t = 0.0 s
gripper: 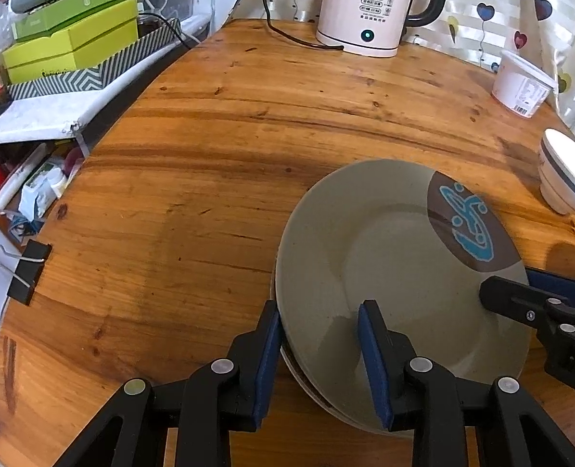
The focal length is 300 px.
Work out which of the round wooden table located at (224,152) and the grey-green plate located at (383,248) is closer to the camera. grey-green plate
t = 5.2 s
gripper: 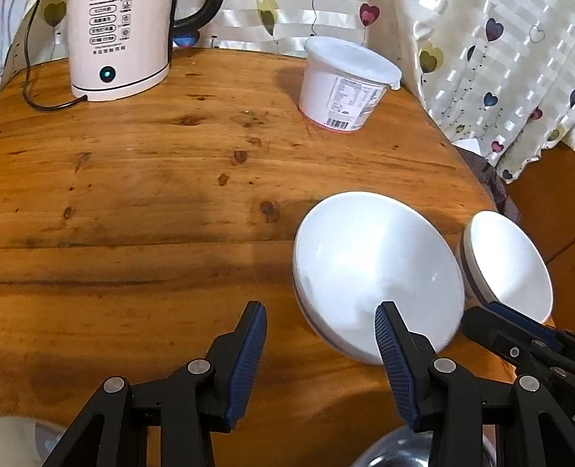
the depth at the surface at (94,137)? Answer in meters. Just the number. 0.247
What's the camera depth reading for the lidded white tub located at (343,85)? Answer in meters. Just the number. 0.279
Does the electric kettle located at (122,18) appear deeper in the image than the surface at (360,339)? yes
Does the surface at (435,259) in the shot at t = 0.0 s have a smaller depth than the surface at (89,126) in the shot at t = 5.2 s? yes
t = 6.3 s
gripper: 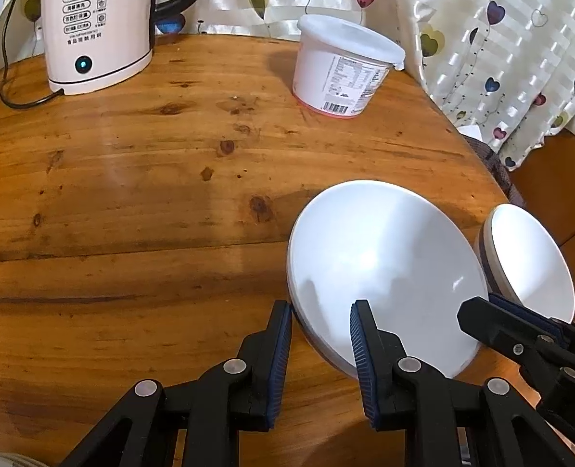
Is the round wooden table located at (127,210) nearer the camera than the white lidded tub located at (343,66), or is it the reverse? round wooden table
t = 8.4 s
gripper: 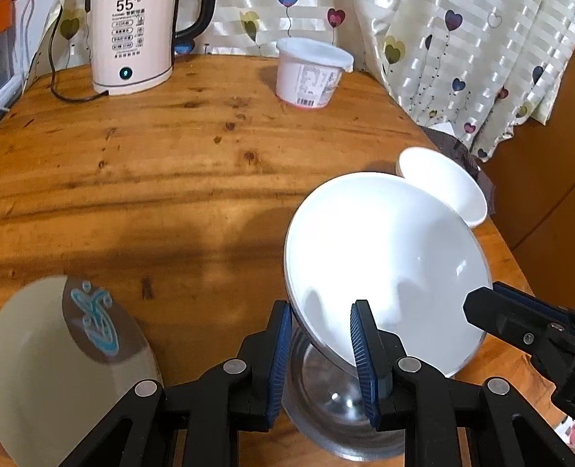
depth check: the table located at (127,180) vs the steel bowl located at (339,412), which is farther table
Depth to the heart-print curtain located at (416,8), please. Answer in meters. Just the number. 0.476
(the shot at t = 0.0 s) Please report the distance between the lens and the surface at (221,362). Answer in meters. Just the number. 0.078
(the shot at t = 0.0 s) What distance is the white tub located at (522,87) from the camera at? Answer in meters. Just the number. 0.314
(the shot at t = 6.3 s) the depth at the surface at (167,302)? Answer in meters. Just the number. 0.158
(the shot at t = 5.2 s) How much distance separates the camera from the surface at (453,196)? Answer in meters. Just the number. 0.324
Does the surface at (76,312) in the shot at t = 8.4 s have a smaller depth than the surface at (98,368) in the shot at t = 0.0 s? no
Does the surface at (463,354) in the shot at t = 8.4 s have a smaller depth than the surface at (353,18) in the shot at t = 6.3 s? yes
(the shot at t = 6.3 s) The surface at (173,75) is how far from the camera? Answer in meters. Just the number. 0.288
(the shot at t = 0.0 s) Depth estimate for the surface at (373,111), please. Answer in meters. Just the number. 0.286
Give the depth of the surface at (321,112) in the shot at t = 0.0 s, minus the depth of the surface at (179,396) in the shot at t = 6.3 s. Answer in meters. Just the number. 0.205
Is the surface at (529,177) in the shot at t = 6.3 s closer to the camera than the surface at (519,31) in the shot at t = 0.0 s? no
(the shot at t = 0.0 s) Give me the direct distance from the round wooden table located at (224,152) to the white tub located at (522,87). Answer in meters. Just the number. 0.459
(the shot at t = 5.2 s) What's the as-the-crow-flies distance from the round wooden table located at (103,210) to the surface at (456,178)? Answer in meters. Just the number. 0.411
